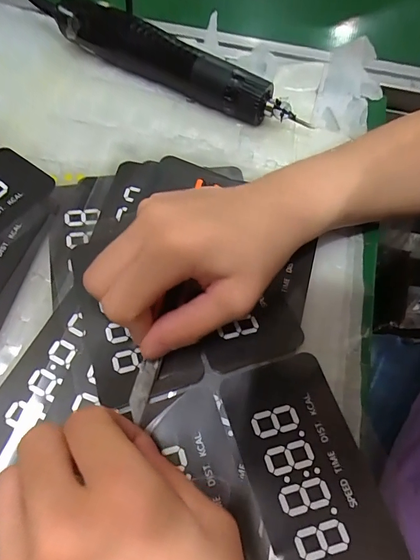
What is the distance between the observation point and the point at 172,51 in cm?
30.9

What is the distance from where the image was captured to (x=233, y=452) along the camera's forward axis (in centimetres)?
19.1

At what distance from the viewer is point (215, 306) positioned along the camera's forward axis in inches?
7.53

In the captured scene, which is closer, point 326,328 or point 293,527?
point 293,527

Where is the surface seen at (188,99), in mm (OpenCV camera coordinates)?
(-18, -151, 324)

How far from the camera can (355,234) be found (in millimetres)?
271

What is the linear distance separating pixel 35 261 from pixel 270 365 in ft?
0.533

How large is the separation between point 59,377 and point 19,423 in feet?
0.097

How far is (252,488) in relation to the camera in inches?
7.19

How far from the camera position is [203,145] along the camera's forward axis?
0.973 ft

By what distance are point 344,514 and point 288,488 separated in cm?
2.9

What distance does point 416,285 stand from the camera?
0.935 meters

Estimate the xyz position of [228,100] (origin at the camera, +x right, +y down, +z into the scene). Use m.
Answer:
(0.015, -0.141, 0.304)

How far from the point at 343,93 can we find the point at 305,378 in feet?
0.883

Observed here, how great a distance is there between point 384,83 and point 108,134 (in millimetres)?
261

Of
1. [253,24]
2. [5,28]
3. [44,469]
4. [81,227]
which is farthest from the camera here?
[253,24]

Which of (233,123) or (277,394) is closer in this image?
(277,394)

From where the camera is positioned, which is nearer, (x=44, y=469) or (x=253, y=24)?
(x=44, y=469)

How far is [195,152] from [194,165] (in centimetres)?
1.3

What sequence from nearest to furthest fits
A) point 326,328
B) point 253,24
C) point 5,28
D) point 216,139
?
point 326,328 → point 216,139 → point 5,28 → point 253,24

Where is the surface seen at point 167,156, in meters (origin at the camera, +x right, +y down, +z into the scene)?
(-0.032, -0.093, 0.290)

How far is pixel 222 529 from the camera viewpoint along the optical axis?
136 millimetres

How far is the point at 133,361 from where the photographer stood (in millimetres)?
213
